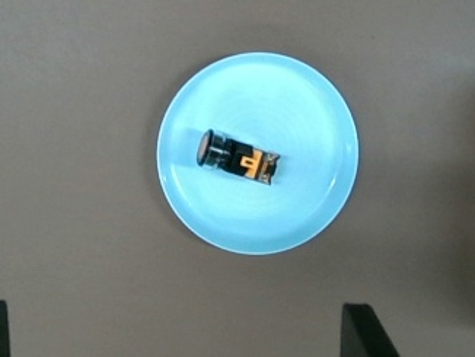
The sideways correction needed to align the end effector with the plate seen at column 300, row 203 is 96 millimetres right.
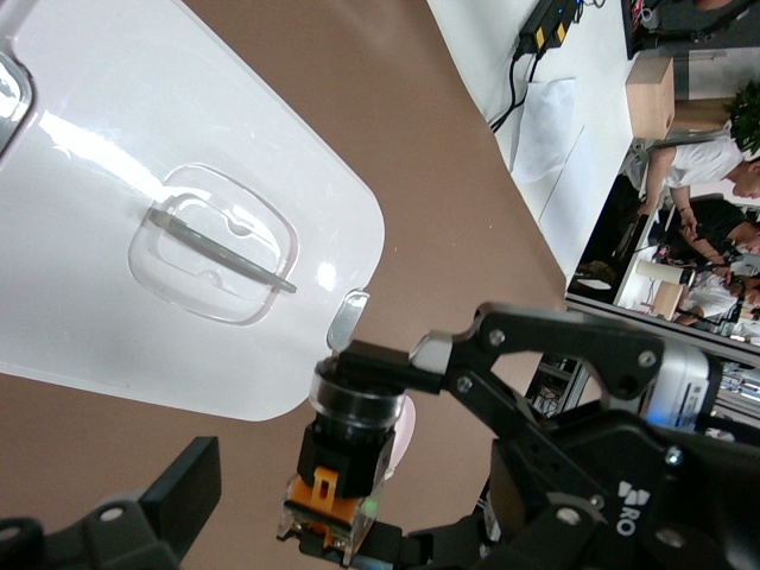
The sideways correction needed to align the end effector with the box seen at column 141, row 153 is 133 millimetres left.
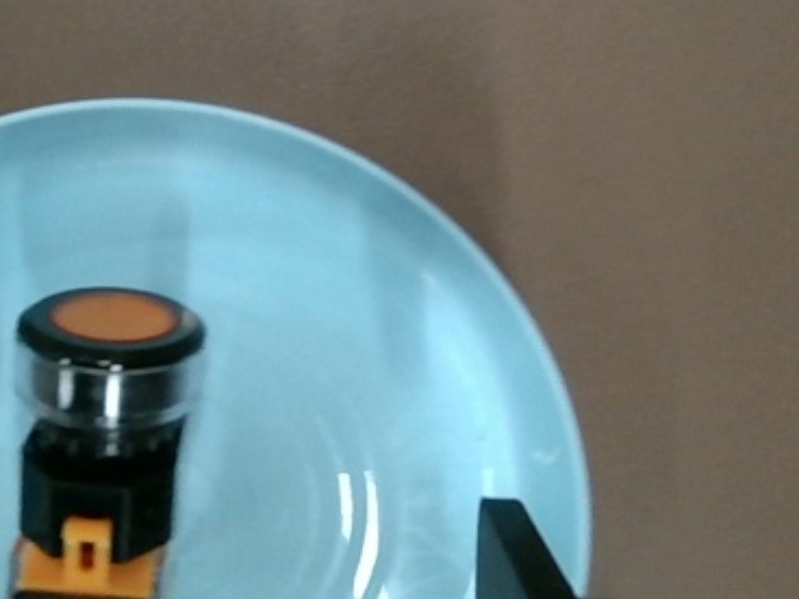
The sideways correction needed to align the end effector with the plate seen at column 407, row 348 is 38 millimetres right.
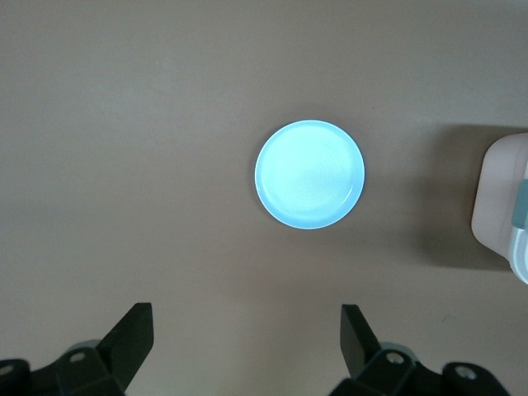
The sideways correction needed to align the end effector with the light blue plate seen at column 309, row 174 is 85 millimetres right.
